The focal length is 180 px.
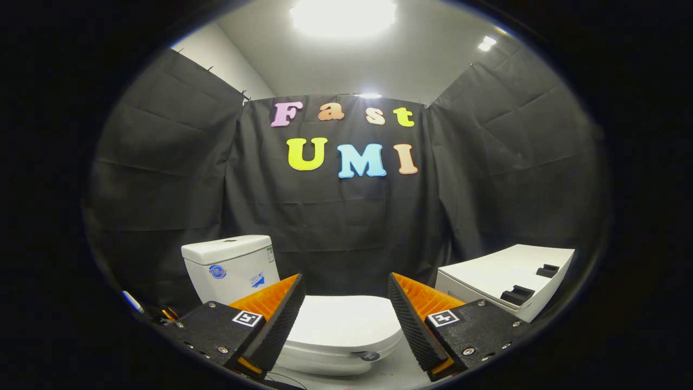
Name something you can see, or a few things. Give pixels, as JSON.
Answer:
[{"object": "small dark round button", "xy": [370, 356]}]

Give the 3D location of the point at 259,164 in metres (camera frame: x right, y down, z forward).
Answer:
(-0.675, -0.309, 1.136)

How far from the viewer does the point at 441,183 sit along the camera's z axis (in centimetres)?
119.9

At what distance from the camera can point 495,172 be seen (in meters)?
0.775

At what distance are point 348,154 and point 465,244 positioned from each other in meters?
1.064

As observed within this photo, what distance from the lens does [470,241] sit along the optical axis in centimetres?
88.6

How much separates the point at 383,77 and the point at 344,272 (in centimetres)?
250.3

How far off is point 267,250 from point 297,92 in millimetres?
2670

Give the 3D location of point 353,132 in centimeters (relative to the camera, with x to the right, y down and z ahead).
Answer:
(0.3, -62.2, 128.5)

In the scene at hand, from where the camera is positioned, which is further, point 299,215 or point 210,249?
point 299,215

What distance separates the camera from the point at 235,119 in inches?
43.65

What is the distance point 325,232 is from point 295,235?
20.7 cm

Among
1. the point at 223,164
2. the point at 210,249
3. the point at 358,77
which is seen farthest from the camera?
the point at 358,77

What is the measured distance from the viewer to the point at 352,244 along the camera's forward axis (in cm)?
115.7

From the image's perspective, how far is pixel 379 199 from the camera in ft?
4.015

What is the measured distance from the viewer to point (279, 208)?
1.136 metres

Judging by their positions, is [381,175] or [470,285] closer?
[470,285]

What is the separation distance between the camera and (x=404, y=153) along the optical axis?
1308 millimetres
